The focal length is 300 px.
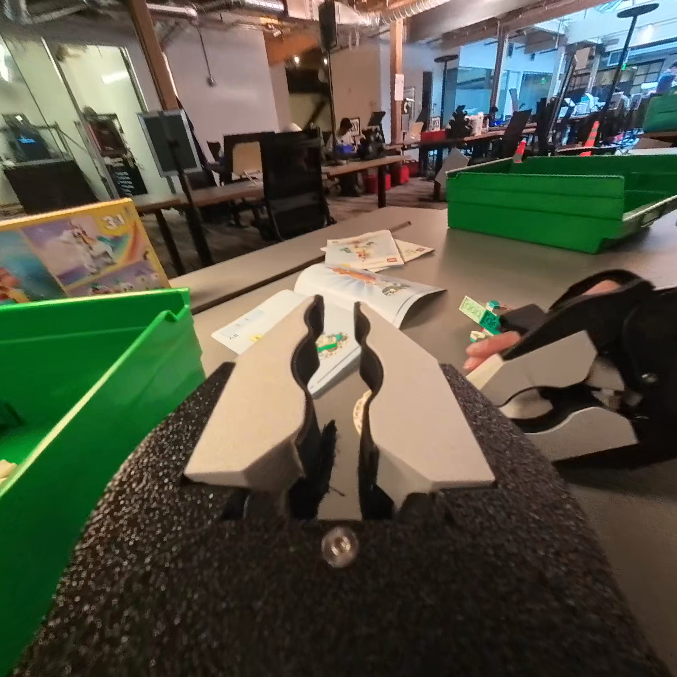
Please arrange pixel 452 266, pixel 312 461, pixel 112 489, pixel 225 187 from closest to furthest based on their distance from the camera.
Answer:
pixel 112 489, pixel 312 461, pixel 452 266, pixel 225 187

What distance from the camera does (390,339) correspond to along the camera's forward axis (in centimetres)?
10.6

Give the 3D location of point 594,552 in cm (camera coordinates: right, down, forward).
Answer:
(4.4, 3.7, 5.3)

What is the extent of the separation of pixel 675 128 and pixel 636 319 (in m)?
4.237

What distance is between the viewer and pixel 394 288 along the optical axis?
361 millimetres

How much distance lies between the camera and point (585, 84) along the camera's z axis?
14.932ft

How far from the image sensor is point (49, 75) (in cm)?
413.1

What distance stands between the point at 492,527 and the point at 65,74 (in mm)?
6832

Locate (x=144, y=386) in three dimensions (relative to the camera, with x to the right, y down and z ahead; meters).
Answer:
(-0.102, 0.025, 0.160)

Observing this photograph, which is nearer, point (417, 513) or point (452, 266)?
point (417, 513)

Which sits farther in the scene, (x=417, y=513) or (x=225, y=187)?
(x=225, y=187)

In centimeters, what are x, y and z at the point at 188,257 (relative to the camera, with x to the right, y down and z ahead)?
(-162.5, -87.9, 328.1)

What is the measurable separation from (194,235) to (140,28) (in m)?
3.419

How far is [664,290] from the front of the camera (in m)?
0.147

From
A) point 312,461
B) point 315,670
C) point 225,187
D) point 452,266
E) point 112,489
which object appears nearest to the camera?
point 315,670

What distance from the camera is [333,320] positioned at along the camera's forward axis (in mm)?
335

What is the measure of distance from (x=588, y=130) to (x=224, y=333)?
611.9cm

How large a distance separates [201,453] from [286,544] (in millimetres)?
30

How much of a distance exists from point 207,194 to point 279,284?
2.227 meters

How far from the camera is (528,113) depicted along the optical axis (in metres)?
3.779

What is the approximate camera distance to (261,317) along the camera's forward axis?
14.47 inches

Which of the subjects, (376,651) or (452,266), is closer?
(376,651)

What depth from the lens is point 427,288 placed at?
15.52 inches
